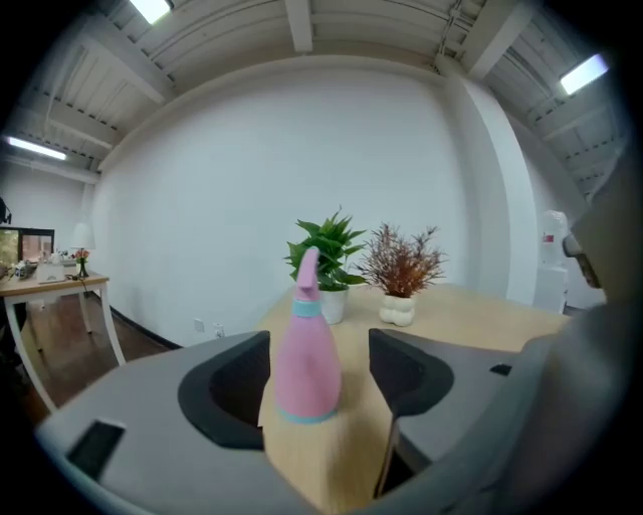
Input: Identify the one closer to the camera: the surface at column 301, row 155 or the surface at column 402, row 334.
Output: The surface at column 402, row 334 is the nearer one.
Input: How far away does the surface at column 334, row 119 sit from the point where this was shot (mm)?
Output: It's about 794 mm away.
Input: What is the distance between the camera and the surface at column 228, row 176 (mm)?
Output: Estimated at 820 mm.
